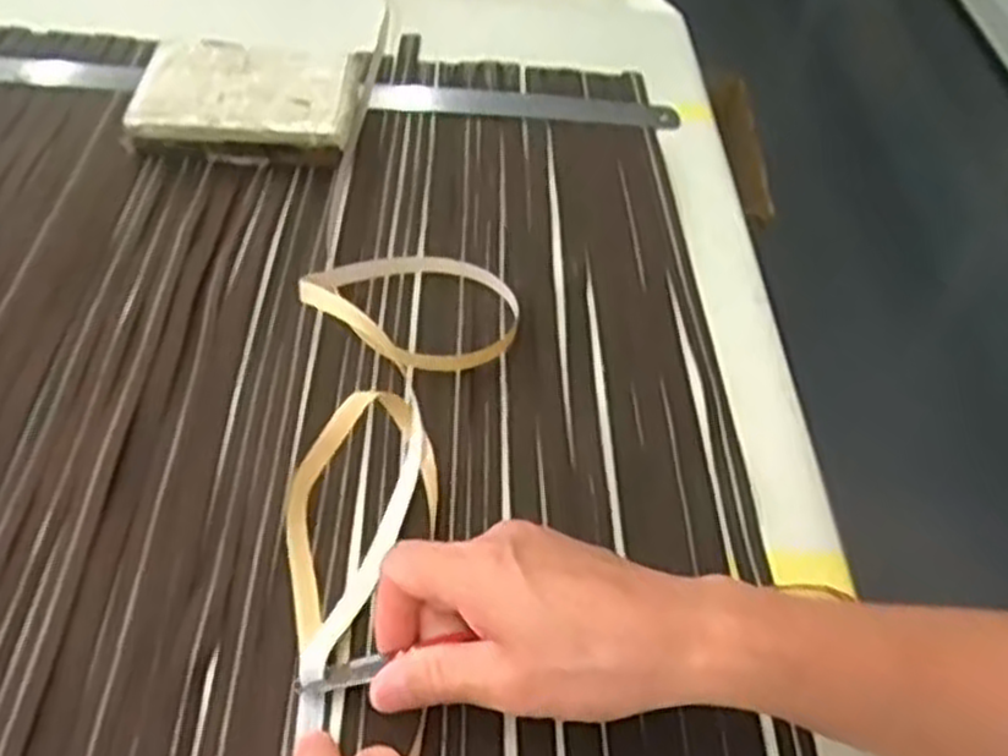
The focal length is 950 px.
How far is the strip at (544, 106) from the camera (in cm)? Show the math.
Endpoints: (369, 96), (679, 116)
True size ≈ 22.4 cm
Size in the image = √((679 − 369)² + (116 − 96)²) = 311 px
Distance = focal length × true size / size in the image = 950 × 22.4 / 311 = 68.4 cm
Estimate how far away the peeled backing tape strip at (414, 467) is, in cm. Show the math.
Endpoints: (347, 265), (320, 681)
True size ≈ 19.9 cm
Size in the image = √((347 − 320)² + (681 − 265)²) = 417 px
Distance = focal length × true size / size in the image = 950 × 19.9 / 417 = 45.3 cm
